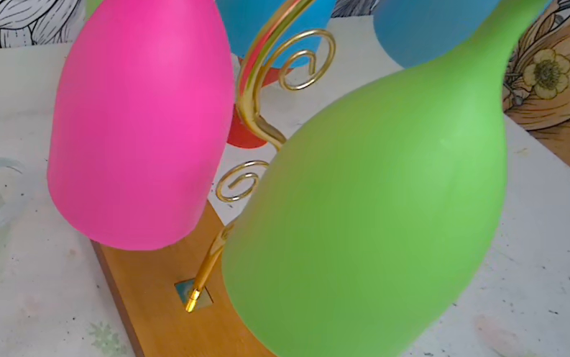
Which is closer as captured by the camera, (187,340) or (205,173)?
(205,173)

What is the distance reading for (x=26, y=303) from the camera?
0.35 m

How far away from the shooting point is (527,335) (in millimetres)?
544

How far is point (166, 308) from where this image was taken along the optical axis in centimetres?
37.6

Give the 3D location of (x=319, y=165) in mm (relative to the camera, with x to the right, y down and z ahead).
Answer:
(9, -4, 178)

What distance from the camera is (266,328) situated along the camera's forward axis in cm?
20.1

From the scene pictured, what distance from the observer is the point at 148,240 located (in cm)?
21.1

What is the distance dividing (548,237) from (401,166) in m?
0.55

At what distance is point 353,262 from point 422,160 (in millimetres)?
36

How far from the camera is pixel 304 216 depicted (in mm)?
180

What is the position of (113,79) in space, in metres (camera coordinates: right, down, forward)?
(-0.062, -0.035, 0.171)

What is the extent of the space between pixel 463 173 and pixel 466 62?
0.098 feet

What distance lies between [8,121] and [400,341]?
43.6 centimetres

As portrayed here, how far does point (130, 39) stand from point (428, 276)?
0.12 metres

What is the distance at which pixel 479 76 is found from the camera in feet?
0.55

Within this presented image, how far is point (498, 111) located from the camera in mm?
176

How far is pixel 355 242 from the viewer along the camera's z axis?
17.2cm

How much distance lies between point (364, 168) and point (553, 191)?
624mm

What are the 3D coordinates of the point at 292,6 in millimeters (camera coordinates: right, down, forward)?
(0, -74, 239)
